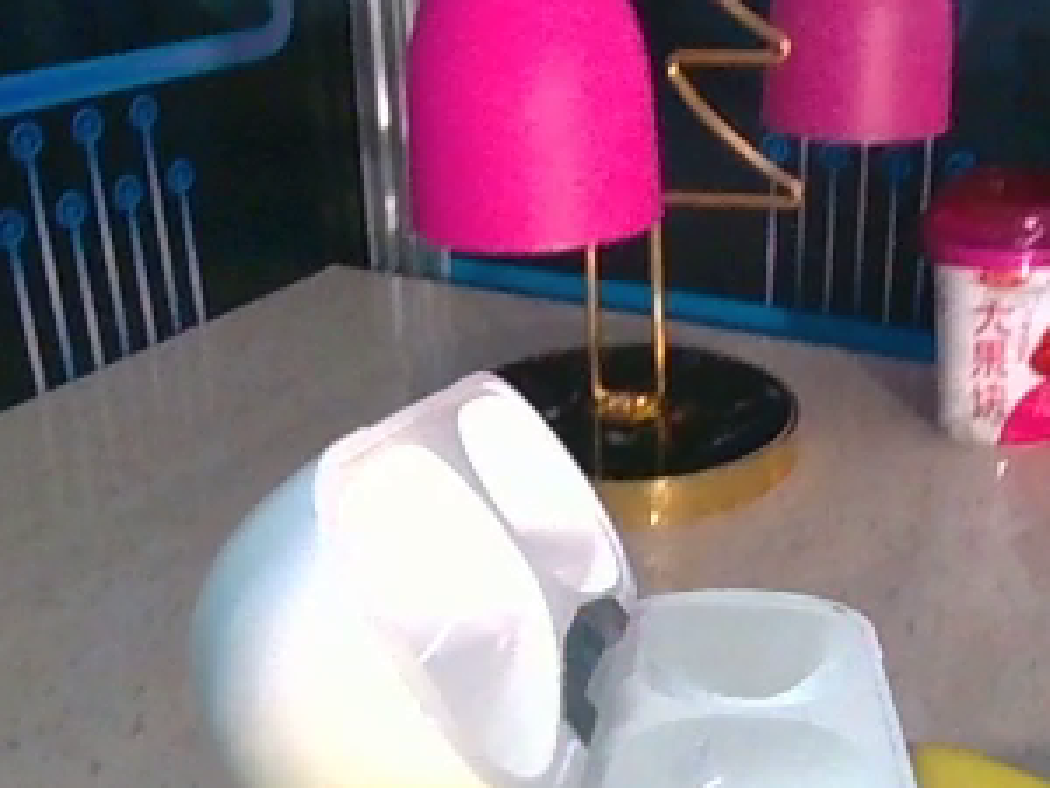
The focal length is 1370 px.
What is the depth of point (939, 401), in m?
0.637
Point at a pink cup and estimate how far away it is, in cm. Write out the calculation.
Location: (1023, 246)
Edges: (1029, 173), (1029, 443)
Span in the image = 443 − 173 = 270 px
Physical span ≈ 12.3 cm
Distance = focal length × physical span / span in the image = 1370 × 12.3 / 270 = 62.4 cm
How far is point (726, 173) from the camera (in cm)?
79.1
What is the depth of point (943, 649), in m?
0.475
